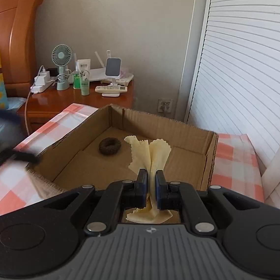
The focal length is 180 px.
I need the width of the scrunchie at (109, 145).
Approximately 4.5 cm
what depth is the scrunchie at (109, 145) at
Approximately 36.4 cm
